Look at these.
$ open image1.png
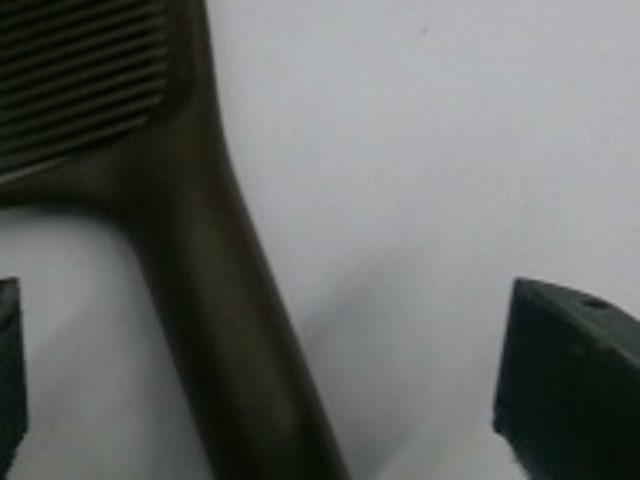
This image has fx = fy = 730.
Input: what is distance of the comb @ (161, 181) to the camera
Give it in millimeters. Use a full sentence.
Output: Looking through the camera, the comb @ (161, 181) is about 110mm away.
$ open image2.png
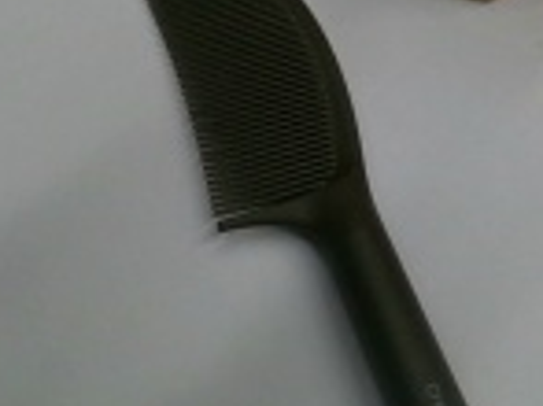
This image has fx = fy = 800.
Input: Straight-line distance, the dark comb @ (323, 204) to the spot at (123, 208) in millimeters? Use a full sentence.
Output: The actual distance between the dark comb @ (323, 204) and the spot at (123, 208) is close to 59mm.
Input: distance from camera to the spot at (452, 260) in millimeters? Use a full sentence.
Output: Along the camera's viewing axis, the spot at (452, 260) is 237mm out.
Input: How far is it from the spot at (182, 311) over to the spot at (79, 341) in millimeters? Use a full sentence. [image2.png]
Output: The real-world distance between the spot at (182, 311) and the spot at (79, 341) is approximately 28mm.
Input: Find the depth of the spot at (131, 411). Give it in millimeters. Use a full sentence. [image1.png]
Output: The spot at (131, 411) has a depth from the camera of 113mm.
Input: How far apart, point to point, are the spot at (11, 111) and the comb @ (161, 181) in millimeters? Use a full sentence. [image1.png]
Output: The comb @ (161, 181) lies at a distance from the spot at (11, 111) of about 28mm.
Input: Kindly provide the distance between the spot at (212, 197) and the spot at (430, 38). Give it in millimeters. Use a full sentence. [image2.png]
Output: The actual distance between the spot at (212, 197) and the spot at (430, 38) is close to 100mm.
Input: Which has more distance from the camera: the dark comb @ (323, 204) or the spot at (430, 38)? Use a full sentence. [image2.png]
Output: Of the spot at (430, 38) and the dark comb @ (323, 204), the one farther from the camera is the spot at (430, 38).
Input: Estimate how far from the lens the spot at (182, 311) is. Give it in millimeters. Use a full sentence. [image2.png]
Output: The spot at (182, 311) sits 224mm from the camera.
